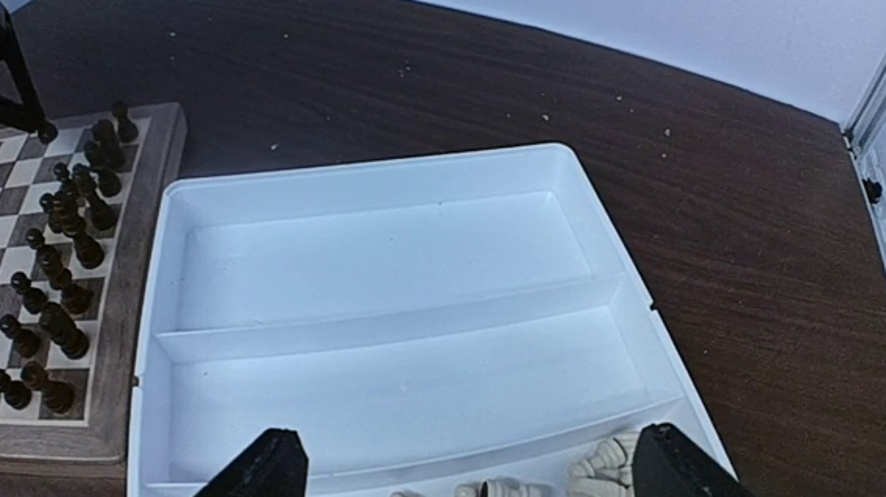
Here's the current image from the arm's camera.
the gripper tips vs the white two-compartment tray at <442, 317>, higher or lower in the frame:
Lower
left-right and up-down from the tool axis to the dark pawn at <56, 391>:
207 mm to the left, 93 mm down
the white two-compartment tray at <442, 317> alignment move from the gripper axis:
12 mm to the left, 96 mm down
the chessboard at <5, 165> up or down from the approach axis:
Down
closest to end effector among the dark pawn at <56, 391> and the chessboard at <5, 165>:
The dark pawn
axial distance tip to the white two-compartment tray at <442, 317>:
165 mm
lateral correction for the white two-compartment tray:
Left
